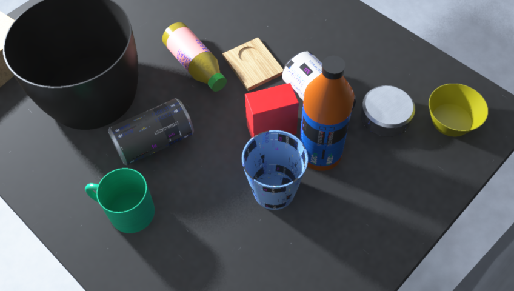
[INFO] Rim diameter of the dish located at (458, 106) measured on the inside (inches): 3.6
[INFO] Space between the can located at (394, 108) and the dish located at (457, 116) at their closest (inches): 0.9
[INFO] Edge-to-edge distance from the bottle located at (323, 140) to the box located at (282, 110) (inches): 0.7
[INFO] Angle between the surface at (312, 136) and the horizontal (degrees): 90
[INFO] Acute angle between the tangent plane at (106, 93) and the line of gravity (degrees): 4
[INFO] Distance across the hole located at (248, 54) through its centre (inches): 1.5
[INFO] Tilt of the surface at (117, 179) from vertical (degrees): 0
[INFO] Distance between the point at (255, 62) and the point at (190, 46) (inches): 4.7
